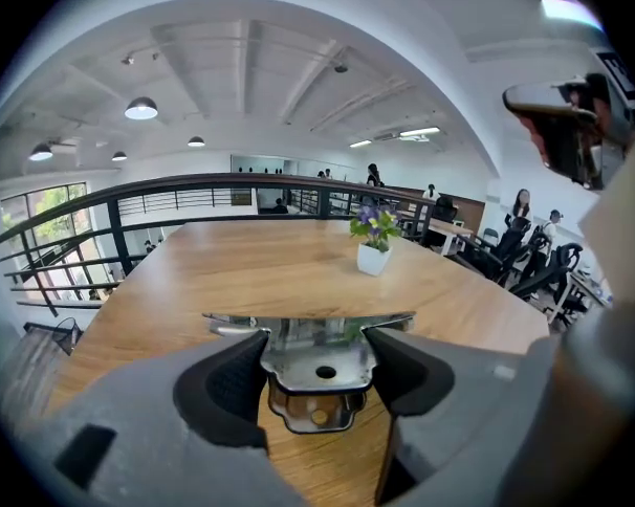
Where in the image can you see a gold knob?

The camera can't see the gold knob from here.

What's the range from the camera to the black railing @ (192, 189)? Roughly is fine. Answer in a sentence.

The camera is separated from the black railing @ (192, 189) by 0.7 m.

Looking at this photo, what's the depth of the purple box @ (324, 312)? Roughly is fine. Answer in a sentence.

I don't see the purple box anywhere in the frame.

